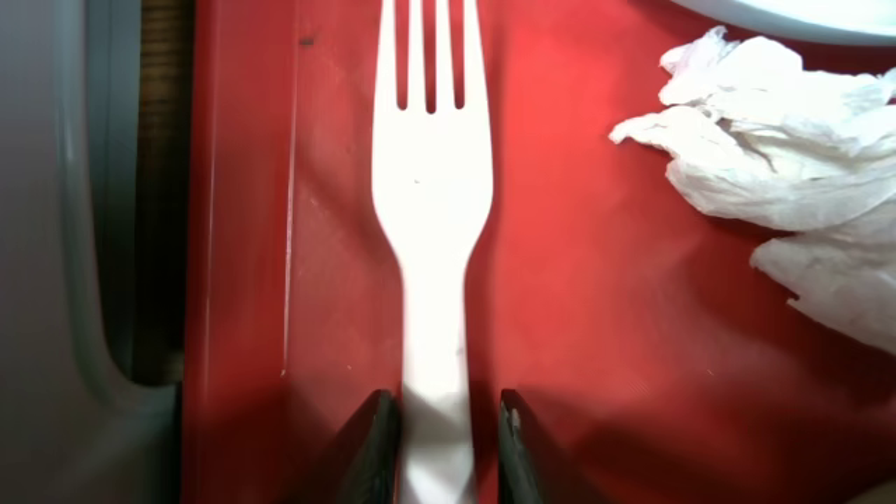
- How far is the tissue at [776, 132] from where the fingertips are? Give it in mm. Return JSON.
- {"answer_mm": 81}
